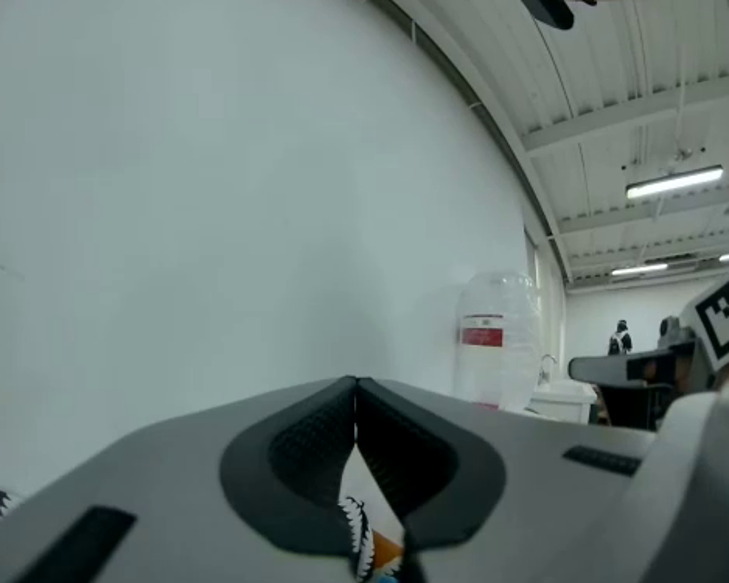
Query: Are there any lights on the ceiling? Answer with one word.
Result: Yes
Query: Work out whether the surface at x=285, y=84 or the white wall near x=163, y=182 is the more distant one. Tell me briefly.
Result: The surface at x=285, y=84, by depth.
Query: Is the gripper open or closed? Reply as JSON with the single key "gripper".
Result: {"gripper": "closed"}
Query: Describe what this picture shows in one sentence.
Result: A gripper with black fingers points toward a large white wall in an indoor space, with a plastic-wrapped cylindrical object bearing a red and white label to the right.
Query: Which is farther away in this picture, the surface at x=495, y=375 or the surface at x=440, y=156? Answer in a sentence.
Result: The surface at x=440, y=156 is the farther one.
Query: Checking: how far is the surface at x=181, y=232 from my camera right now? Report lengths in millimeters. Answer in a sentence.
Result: I'd say 314 millimetres.
